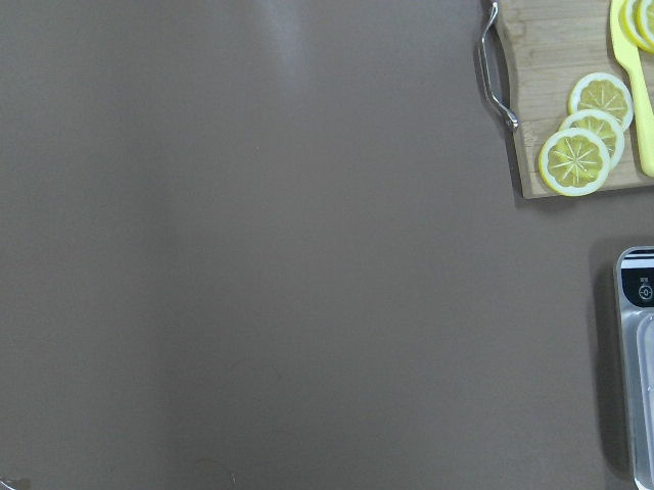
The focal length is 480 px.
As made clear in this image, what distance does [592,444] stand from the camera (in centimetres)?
39.9

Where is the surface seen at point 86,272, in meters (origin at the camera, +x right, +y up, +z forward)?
(-0.197, -0.020, 0.387)

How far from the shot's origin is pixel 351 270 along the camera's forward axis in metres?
0.401

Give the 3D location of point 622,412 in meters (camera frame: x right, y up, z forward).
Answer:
(0.251, -0.141, 0.402)

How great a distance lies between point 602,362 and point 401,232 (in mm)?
206

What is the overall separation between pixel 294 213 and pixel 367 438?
0.195 meters

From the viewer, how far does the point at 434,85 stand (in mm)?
420

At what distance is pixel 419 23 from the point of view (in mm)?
424

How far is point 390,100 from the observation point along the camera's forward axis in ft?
1.366

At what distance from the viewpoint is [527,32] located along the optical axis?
16.20 inches

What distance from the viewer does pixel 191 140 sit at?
1.321 ft

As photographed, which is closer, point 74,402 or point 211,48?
point 74,402

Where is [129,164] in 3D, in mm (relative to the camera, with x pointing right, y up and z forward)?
(-166, 69, 398)

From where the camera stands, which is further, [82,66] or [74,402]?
[82,66]

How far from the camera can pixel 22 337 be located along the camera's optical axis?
0.380m

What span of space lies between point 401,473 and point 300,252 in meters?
0.198

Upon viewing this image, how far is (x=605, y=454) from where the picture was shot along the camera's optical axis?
0.399 metres

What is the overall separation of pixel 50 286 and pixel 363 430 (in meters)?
0.280

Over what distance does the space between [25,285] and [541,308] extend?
1.406 feet

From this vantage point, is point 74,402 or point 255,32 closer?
point 74,402

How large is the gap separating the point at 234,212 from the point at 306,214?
0.060 m
